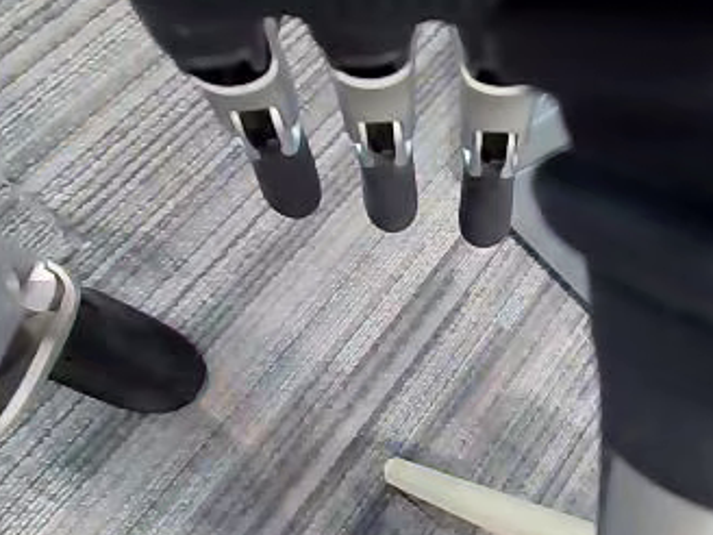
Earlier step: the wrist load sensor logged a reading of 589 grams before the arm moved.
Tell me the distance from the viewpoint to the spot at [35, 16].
Around 0.570 m

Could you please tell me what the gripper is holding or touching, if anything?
Nothing; it appears empty.

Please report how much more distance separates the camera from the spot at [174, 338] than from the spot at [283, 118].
Around 0.352 m

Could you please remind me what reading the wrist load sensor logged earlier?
589 grams

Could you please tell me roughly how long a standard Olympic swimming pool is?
A standard Olympic swimming pool is 50 metres long.

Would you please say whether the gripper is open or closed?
The gripper is open.

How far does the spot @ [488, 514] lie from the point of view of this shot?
Around 0.396 m

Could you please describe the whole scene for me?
A robotic hand with dark-tipped fingers is seen above a grey, streaky, carpet-like surface. A pale, rod-like object extends in from the lower right, and a large dark shape fills much of the right side.

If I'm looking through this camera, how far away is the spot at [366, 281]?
Around 0.577 m

